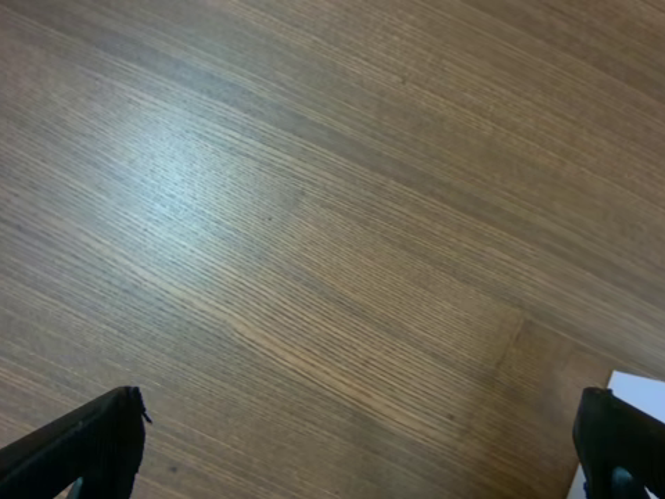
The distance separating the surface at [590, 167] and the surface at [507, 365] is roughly 5.8 inches.
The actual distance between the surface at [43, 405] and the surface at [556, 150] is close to 14.2 inches.
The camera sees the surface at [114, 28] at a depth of 12.1 inches.
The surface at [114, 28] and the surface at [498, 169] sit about 10.8 inches from each other.
